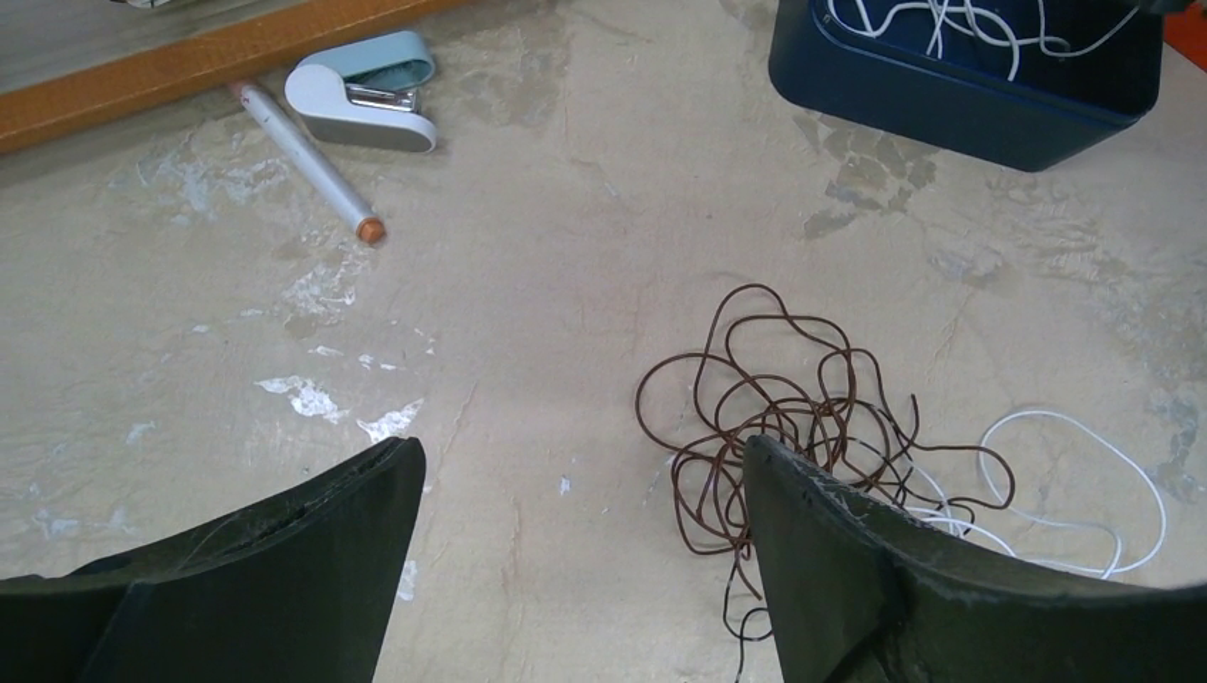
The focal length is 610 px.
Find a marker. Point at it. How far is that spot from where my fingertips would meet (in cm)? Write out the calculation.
Where the fingertips would meet: at (580, 451), depth ≈ 14.8 cm
Marker: at (353, 209), depth ≈ 28.7 cm
Forward = object depth - fingertip depth = 28.7 - 14.8 = 13.9 cm
Right of the fingertips ≈ -11.4 cm
Down from the fingertips ≈ -9.0 cm
Distance = √(forward² + right² + down²) = √(13.9² + (-11.4)² + (-9.0)²) = 20.1 cm
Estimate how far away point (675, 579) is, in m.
0.295
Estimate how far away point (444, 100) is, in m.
0.311
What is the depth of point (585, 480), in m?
0.295
